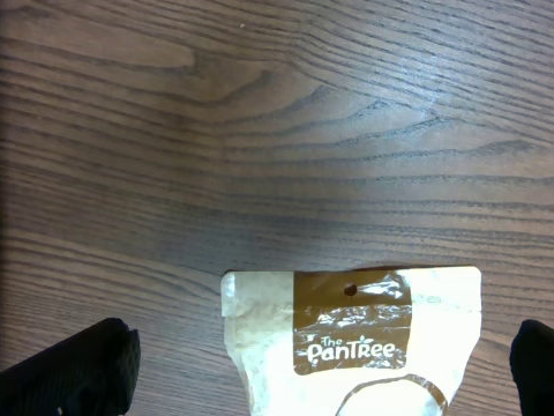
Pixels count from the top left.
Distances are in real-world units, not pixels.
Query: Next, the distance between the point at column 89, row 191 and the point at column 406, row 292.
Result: distance from the point at column 89, row 191 to the point at column 406, row 292 is roughly 191 millimeters
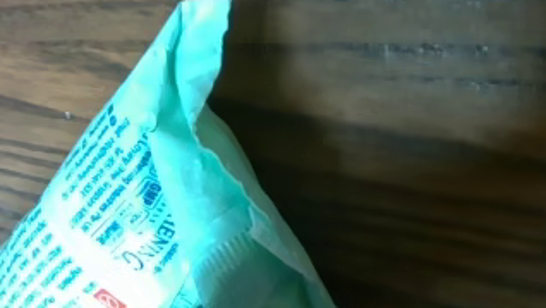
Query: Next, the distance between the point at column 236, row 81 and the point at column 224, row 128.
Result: distance from the point at column 236, row 81 to the point at column 224, row 128 is roughly 10 millimeters
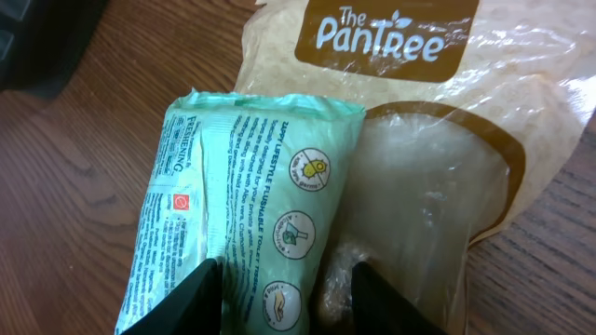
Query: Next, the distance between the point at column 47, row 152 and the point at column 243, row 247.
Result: distance from the point at column 47, row 152 to the point at column 243, row 247 is roughly 272 millimeters
